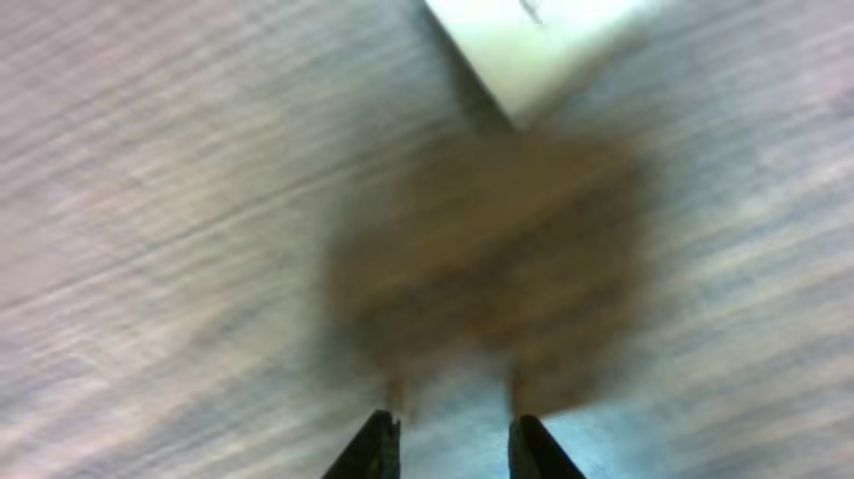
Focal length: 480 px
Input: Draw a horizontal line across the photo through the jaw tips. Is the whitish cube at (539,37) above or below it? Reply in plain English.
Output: In the photo, the whitish cube at (539,37) is above the jaw tips.
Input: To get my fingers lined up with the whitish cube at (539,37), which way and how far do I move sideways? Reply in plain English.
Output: The left-right offset of the whitish cube at (539,37) with respect to the end effector is 1.2 cm right.
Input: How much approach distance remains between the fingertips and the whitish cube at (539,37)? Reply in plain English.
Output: Measured along the approach axis, the fingertips are short of the whitish cube at (539,37) by 1.6 cm.
